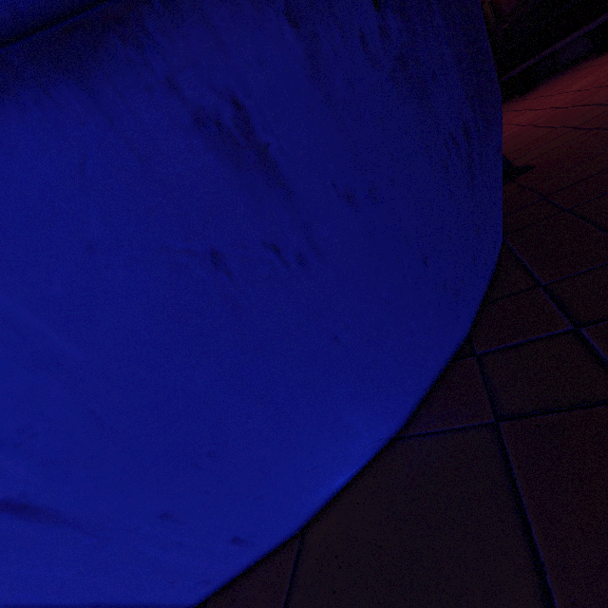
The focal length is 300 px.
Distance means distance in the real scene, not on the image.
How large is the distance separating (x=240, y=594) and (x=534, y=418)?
1419 mm

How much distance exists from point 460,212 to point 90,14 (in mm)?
1304

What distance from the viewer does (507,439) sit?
1.20m

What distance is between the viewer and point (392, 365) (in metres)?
1.23

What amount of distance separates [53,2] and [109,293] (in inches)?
21.9

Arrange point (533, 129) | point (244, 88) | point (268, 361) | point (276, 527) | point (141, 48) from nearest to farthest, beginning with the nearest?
point (141, 48), point (244, 88), point (268, 361), point (276, 527), point (533, 129)

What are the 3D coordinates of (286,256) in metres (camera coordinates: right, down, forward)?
(-0.05, -0.13, 0.84)

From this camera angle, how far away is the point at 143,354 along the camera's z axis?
0.74m

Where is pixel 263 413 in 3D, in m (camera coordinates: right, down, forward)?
(-0.13, 0.35, 0.96)

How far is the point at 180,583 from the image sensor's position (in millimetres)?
1144

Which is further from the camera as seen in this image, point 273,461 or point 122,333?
point 273,461

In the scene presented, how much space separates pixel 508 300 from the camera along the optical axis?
6.07 feet

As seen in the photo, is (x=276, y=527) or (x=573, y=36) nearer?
(x=276, y=527)

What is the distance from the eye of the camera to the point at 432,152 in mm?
1110

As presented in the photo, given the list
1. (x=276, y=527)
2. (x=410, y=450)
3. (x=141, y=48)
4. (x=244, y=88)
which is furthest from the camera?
(x=410, y=450)

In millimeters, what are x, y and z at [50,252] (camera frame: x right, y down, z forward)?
(-528, -108, 634)

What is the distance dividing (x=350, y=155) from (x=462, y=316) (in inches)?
41.7

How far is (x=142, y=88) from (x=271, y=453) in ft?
3.52

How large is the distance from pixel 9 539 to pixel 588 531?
5.16 ft

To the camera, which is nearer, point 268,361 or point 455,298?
point 268,361

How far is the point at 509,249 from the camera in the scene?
2309 mm

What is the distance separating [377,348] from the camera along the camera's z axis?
114 cm

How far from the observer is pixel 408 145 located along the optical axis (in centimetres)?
104
